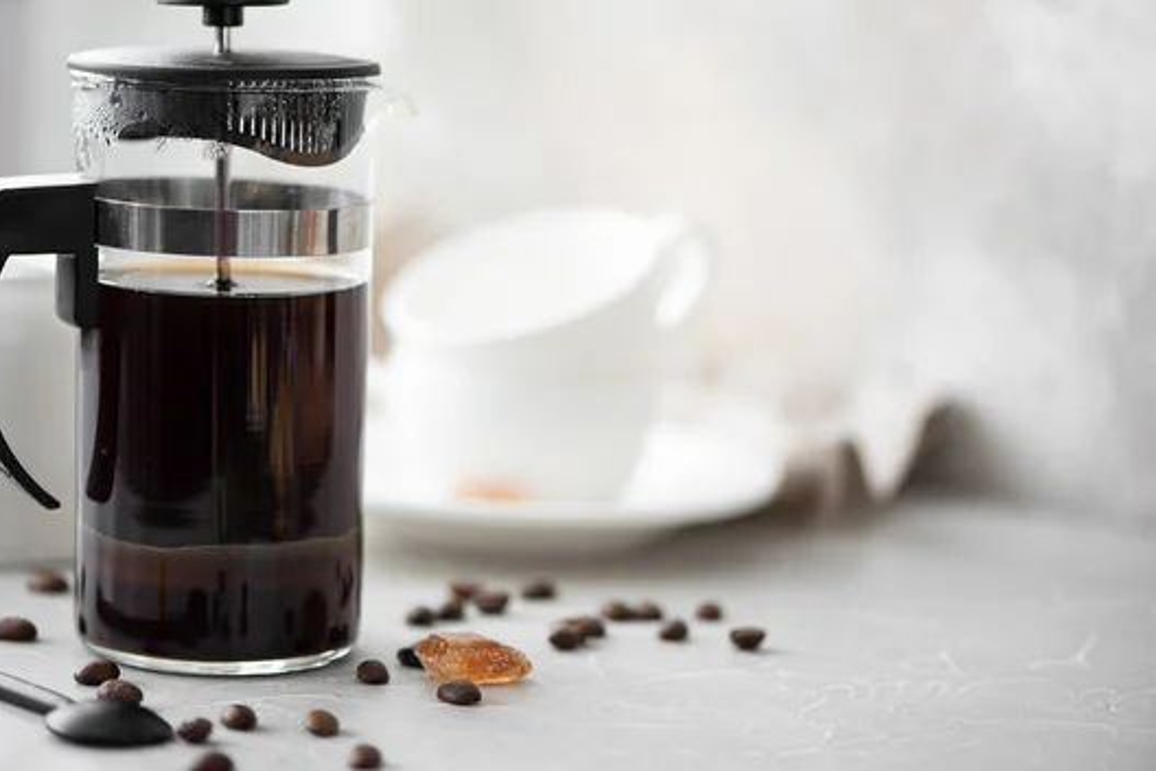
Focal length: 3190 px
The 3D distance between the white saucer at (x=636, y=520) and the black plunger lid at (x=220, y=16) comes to 24.0 centimetres.
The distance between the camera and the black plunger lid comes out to 84.2 centimetres.
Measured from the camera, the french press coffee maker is 83.9 centimetres away.
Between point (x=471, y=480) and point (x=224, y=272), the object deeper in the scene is point (x=471, y=480).
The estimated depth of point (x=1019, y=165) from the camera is 110.6 centimetres.
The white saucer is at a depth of 99.7 centimetres.
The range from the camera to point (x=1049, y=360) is 111.1 centimetres.
